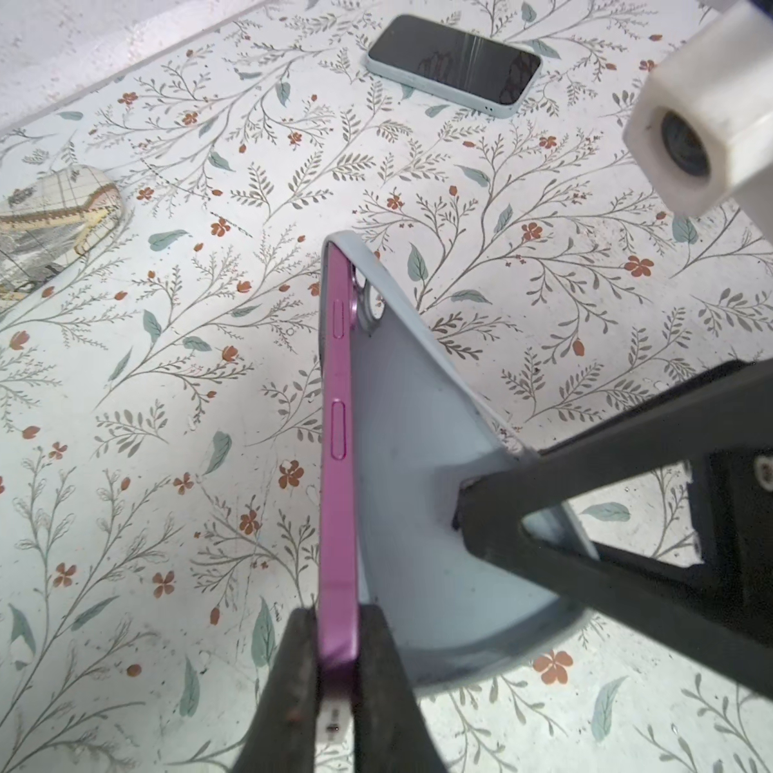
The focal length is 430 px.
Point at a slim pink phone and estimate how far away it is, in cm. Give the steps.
Position in the image: (338, 468)
Edges: (337, 247), (337, 687)
Span in pixels = 687 - 247 = 440 px
True span ≈ 11.7 cm
Distance = focal length × true span / span in pixels = 430 × 11.7 / 440 = 11.4 cm
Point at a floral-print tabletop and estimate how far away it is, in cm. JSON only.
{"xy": [21, 400], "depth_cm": 30.5}
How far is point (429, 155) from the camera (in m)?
0.361
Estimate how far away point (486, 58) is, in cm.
38.6
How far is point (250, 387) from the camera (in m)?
0.294
